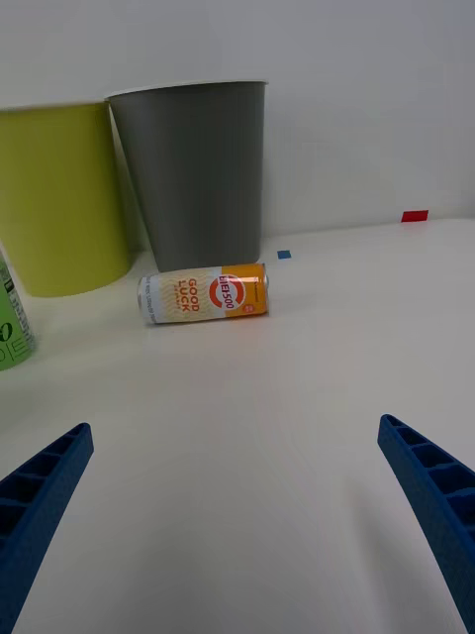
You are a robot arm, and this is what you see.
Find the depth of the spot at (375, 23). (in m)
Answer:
0.538 m
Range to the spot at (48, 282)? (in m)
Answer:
0.520 m
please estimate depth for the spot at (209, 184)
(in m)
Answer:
0.468 m
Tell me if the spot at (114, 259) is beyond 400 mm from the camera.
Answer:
Yes
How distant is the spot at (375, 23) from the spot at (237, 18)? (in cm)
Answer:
19.3 cm
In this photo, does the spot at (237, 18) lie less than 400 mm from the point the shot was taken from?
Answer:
No
